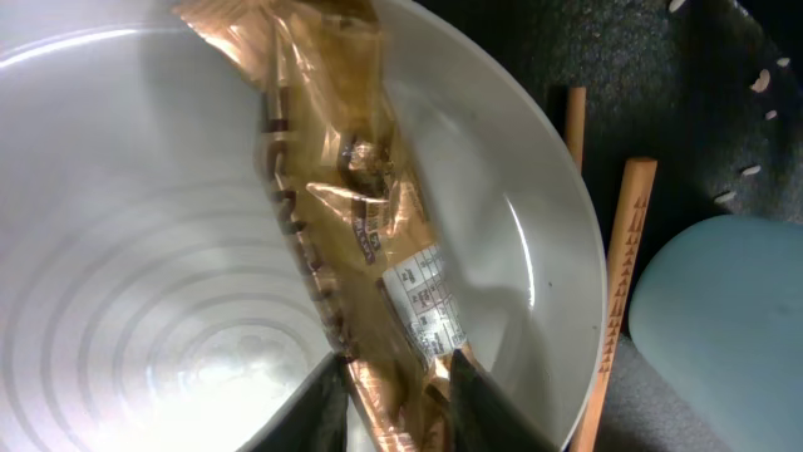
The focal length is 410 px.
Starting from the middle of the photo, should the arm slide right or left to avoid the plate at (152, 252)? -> right
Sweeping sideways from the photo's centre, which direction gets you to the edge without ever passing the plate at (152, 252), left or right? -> right
